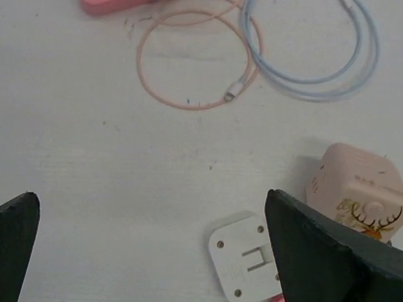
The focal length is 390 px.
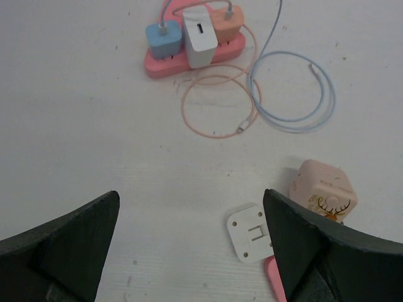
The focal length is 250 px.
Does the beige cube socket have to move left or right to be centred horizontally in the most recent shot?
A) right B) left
B

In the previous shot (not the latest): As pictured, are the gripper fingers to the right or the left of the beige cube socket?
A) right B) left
B

